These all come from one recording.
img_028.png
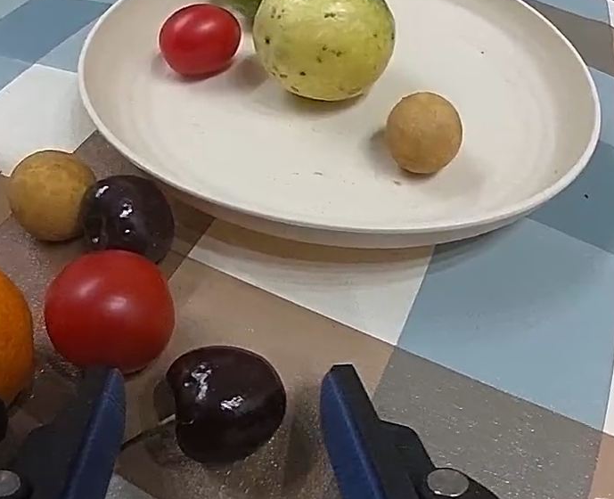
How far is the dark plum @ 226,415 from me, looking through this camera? Roughly 120 millimetres.
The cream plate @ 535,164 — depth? It's 199 millimetres away.
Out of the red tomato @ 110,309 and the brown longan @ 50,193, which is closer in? It looks like the red tomato is nearer.
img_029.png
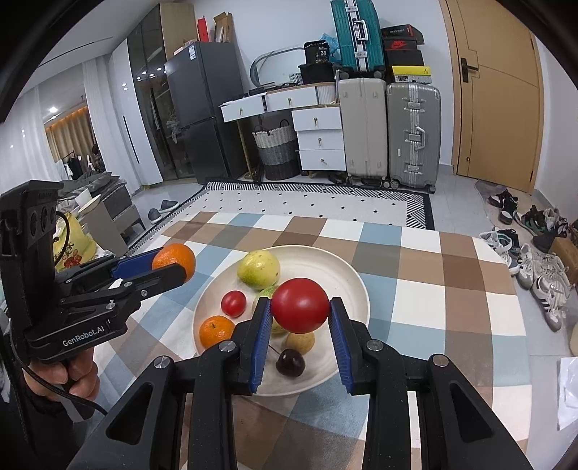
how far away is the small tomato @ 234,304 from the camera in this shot About 262 millimetres from the camera.
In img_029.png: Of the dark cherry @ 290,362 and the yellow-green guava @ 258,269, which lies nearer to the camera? That would be the dark cherry.
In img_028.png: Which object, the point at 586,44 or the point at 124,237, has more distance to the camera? The point at 586,44 is further.
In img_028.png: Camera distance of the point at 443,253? That's 180 millimetres.
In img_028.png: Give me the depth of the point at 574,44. Close to 281 millimetres.
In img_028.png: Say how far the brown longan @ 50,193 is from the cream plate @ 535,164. That's roughly 175 millimetres.
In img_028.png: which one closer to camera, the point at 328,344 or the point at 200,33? The point at 328,344 is nearer.
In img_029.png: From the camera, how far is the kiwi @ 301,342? Maybe 211 millimetres.
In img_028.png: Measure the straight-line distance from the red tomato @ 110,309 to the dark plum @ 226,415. Straight line: 37 millimetres.
